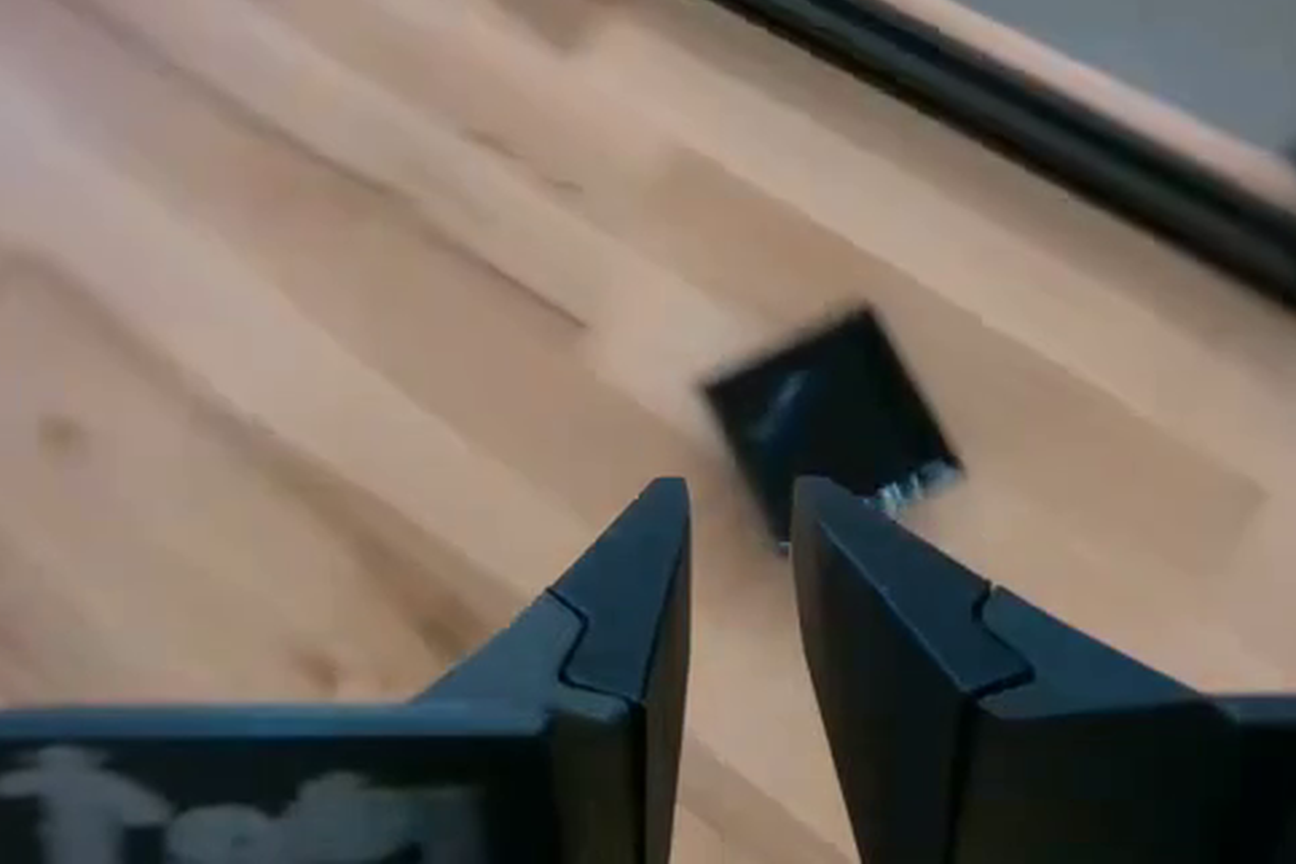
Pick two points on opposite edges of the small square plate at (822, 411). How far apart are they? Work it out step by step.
Actual size ≈ 6.0 cm
Opposite edges: (743, 474), (916, 388)
Size in pixels = √((916 − 743)² + (474 − 388)²) = 193 px
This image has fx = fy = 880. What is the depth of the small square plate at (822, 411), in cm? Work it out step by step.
Distance from the camera = focal length × actual size ÷ size in pixels = 880 × 6.0 ÷ 193 = 27.4 cm
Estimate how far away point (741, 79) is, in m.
0.320
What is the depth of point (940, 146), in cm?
30.2
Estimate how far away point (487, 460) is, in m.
0.306
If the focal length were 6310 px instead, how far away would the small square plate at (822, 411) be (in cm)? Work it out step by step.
Distance from the camera = focal length × actual size ÷ size in pixels = 6310 × 6.0 ÷ 193 = 196.2 cm
